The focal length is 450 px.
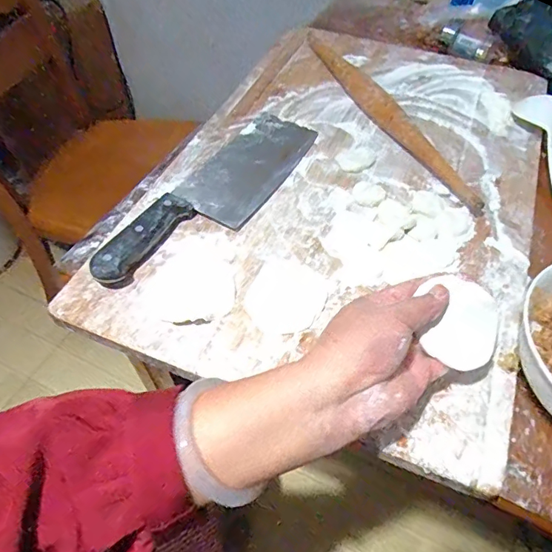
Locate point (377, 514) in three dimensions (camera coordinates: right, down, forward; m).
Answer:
(0.235, 0.551, 1.046)

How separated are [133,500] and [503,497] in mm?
268

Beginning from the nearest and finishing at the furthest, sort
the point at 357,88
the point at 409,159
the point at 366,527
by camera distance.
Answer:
the point at 409,159 < the point at 357,88 < the point at 366,527

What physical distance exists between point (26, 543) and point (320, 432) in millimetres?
174

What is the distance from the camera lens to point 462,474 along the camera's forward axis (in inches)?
12.49

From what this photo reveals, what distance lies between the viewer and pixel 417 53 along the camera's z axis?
0.693 metres

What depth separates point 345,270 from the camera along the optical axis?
42.4cm

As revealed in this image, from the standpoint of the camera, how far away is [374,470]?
108.1cm

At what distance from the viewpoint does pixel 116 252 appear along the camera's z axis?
41.4 cm

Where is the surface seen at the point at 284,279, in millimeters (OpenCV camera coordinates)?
(8, 3, 419)

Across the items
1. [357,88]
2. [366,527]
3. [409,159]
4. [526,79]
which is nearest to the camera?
[409,159]

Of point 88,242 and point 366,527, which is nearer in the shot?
point 88,242

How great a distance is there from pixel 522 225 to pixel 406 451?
0.278m

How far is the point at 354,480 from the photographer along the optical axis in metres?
1.079

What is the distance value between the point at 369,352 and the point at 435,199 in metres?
0.279

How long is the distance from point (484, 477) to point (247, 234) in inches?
11.43

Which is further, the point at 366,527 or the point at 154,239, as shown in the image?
the point at 366,527

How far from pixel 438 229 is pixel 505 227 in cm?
7.6

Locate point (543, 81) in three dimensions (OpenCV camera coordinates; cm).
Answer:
(38.5, -28.0, 64.1)

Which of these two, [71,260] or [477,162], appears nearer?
[71,260]

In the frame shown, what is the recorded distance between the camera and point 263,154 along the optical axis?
0.534m

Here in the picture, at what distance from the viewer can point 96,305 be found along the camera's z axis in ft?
1.338

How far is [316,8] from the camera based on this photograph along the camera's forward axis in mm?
919
